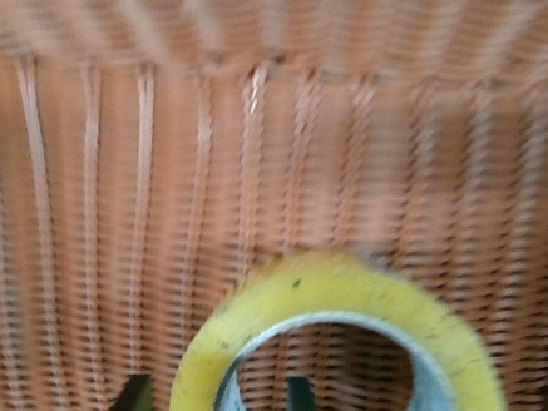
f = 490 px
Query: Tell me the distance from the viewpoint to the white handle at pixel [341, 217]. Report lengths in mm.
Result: not in frame
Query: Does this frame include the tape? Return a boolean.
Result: true
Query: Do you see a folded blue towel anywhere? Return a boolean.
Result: false
